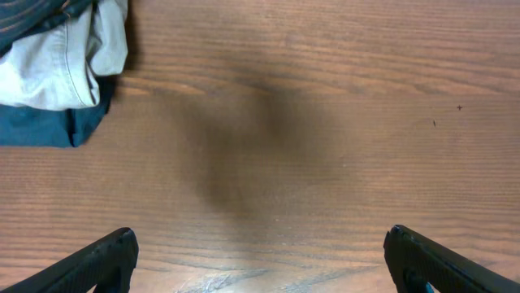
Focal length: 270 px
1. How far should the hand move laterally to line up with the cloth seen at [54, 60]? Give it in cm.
17.8 left
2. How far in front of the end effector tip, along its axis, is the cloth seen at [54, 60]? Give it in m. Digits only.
0.164
